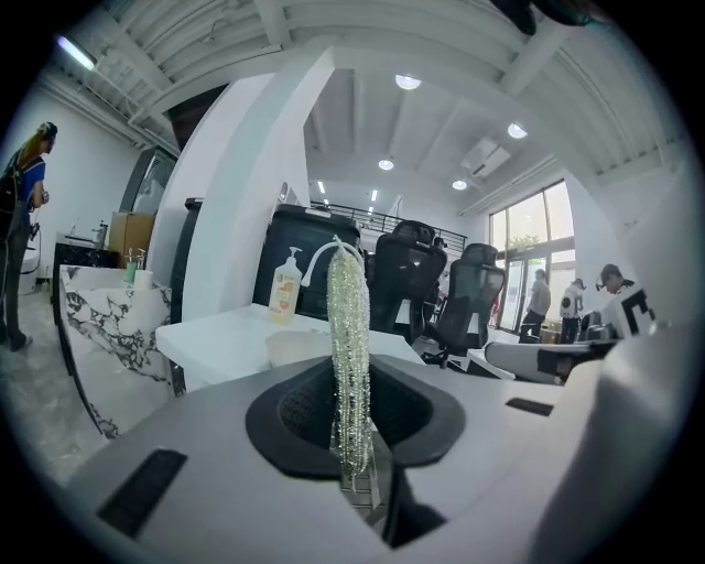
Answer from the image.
Taking 40 millimetres as the threshold, is the scrubber @ (x=351, y=353) beyond it from the camera? True or false? -> true
Taking 630 millimetres as the threshold, is the pan @ (x=295, y=346) beyond it from the camera? True or false? -> false
Taking 2000 millimetres as the threshold, is point (x=490, y=247) beyond it from the camera? True or false? -> false
Taking 420 millimetres as the threshold, is point (x=380, y=327) beyond it from the camera? True or false? -> true
Taking 2100 millimetres as the threshold, is point (x=481, y=300) beyond it from the camera? True or false? -> false
